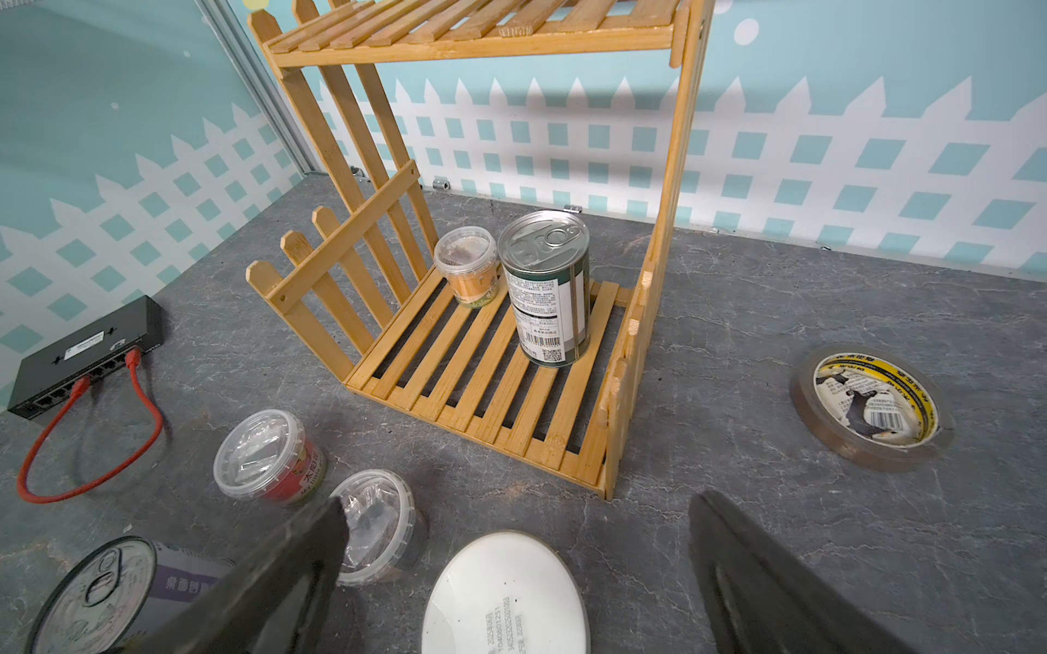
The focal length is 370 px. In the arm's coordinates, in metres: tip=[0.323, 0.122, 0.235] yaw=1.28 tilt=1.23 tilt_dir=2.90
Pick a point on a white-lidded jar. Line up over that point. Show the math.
White-lidded jar: pixel (504, 594)
Spot straight below the gripper: (553, 608)
Error right in the picture ≈ -0.026 m
Error up in the picture ≈ 0.006 m
Picture right, in the arm's axes = (cos(yaw), sin(yaw)) = (cos(1.28), sin(1.28)) = (0.287, 0.958)
Picture up, in the arm's axes = (-sin(yaw), cos(yaw)) = (-0.958, 0.287)
Move = error right · picture right + error up · picture up = -0.026 · (0.287, 0.958) + 0.006 · (-0.958, 0.287) = (-0.013, -0.023) m
New position = tip + move = (0.323, 0.122) + (-0.013, -0.023) = (0.310, 0.099) m
Length of the move = √((-0.013)² + (-0.023)²) = 0.026 m
Lined up before moving (within 0.02 m)? 0.026 ≥ 0.02, so no
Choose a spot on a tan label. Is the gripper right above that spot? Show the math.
Tan label: pixel (467, 267)
Spot straight below the gripper: (553, 608)
Error right in the picture ≈ -0.073 m
Error up in the picture ≈ 0.273 m
Picture right, in the arm's axes = (cos(yaw), sin(yaw)) = (cos(1.28), sin(1.28)) = (0.287, 0.958)
Picture up, in the arm's axes = (-sin(yaw), cos(yaw)) = (-0.958, 0.287)
Move = error right · picture right + error up · picture up = -0.073 · (0.287, 0.958) + 0.273 · (-0.958, 0.287) = (-0.282, 0.008) m
New position = tip + move = (0.323, 0.122) + (-0.282, 0.008) = (0.041, 0.130) m
Length of the move = √((-0.282)² + 0.008²) = 0.282 m
Lined up (within 0.02 m)? 0.282 ≥ 0.02, so no
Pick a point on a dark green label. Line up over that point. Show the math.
Dark green label: pixel (546, 290)
Spot straight below the gripper: (553, 608)
Error right in the picture ≈ 0.008 m
Error up in the picture ≈ 0.192 m
Picture right, in the arm's axes = (cos(yaw), sin(yaw)) = (cos(1.28), sin(1.28)) = (0.287, 0.958)
Picture up, in the arm's axes = (-sin(yaw), cos(yaw)) = (-0.958, 0.287)
Move = error right · picture right + error up · picture up = 0.008 · (0.287, 0.958) + 0.192 · (-0.958, 0.287) = (-0.182, 0.063) m
New position = tip + move = (0.323, 0.122) + (-0.182, 0.063) = (0.141, 0.185) m
Length of the move = √((-0.182)² + 0.063²) = 0.193 m
Lined up before moving (within 0.02 m)? 0.193 ≥ 0.02, so no
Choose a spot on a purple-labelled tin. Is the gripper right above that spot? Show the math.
Purple-labelled tin: pixel (96, 588)
Spot straight below the gripper: (553, 608)
Error right in the picture ≈ -0.309 m
Error up in the picture ≈ 0.015 m
Picture right, in the arm's axes = (cos(yaw), sin(yaw)) = (cos(1.28), sin(1.28)) = (0.287, 0.958)
Picture up, in the arm's axes = (-sin(yaw), cos(yaw)) = (-0.958, 0.287)
Move = error right · picture right + error up · picture up = -0.309 · (0.287, 0.958) + 0.015 · (-0.958, 0.287) = (-0.103, -0.292) m
New position = tip + move = (0.323, 0.122) + (-0.103, -0.292) = (0.220, -0.170) m
Length of the move = √((-0.103)² + (-0.292)²) = 0.310 m
Lined up (within 0.02 m)? 0.310 ≥ 0.02, so no
